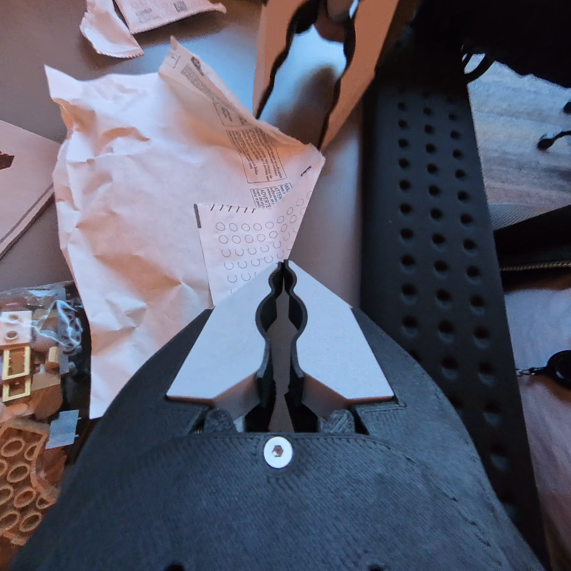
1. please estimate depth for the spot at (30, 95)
0.206 meters.
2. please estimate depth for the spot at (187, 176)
0.164 meters.
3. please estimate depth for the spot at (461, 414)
0.138 meters.
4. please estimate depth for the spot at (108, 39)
0.232 meters.
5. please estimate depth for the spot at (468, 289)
0.163 meters.
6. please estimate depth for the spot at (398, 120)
0.206 meters.
